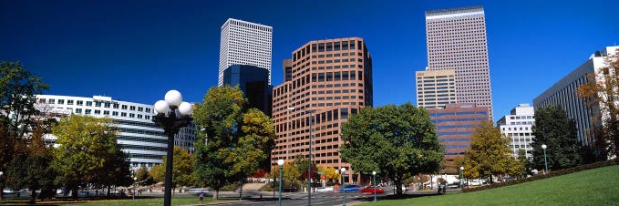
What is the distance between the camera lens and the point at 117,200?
53065 mm

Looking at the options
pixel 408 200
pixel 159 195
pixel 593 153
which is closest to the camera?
pixel 408 200

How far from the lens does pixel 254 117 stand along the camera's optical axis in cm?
4990

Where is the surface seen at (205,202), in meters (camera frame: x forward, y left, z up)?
(44.78, 11.76, -11.30)

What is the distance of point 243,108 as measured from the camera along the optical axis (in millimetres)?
54022

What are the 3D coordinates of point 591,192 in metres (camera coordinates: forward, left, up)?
(17.99, -12.83, -4.09)

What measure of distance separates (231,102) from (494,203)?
118 ft

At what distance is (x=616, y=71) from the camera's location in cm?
4190

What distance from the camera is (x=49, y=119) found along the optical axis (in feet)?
184

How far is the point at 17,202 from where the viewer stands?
45.2 m

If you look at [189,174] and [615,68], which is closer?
[615,68]

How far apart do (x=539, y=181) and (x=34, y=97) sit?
62.0 m

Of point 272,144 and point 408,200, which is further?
point 272,144

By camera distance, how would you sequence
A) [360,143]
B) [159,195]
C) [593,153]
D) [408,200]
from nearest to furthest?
[408,200] < [360,143] < [593,153] < [159,195]

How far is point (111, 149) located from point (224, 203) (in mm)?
20375

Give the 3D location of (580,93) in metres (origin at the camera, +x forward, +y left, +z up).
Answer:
(45.29, -31.13, 1.10)

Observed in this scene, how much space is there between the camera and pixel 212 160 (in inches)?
1913

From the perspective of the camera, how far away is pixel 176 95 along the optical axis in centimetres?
1146

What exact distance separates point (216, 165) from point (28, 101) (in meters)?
30.4

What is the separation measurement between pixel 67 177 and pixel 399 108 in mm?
44021

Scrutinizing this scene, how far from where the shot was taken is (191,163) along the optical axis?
72.3m

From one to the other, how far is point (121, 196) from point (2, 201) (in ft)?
68.8

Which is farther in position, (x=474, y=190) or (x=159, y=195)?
(x=159, y=195)
